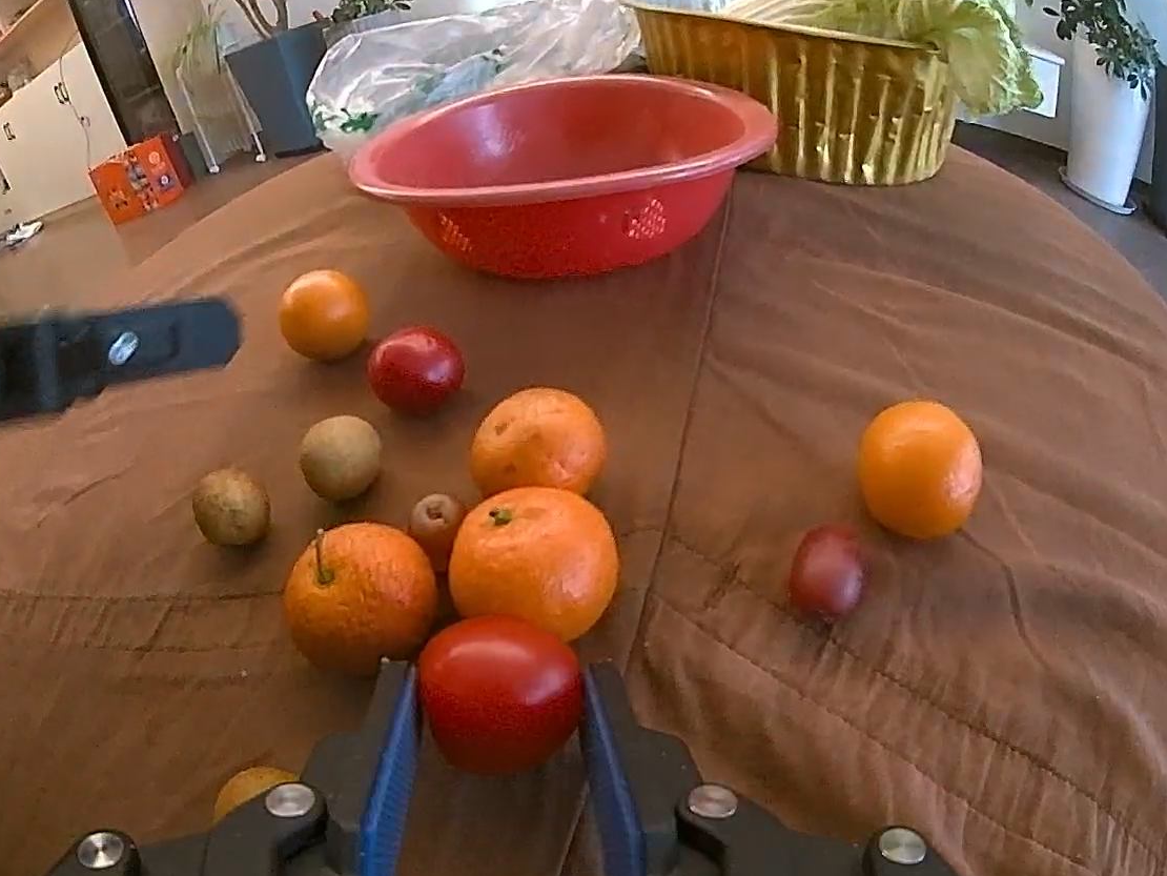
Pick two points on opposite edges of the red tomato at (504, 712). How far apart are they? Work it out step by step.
Real span: about 2.9 cm
Edge pixels: (490, 615), (513, 772)
Span in pixels = sqrt((513 - 490)^2 + (772 - 615)^2) = 159 px
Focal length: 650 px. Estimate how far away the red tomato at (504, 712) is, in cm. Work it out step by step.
Distance from the camera = focal length * real span / span in pixels = 650 * 2.9 / 159 = 11.9 cm
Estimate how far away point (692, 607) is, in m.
0.150
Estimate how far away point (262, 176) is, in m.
2.178
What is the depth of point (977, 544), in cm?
14.1
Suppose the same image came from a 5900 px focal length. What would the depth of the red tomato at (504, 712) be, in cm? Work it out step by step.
Distance from the camera = focal length * real span / span in pixels = 5900 * 2.9 / 159 = 107.6 cm
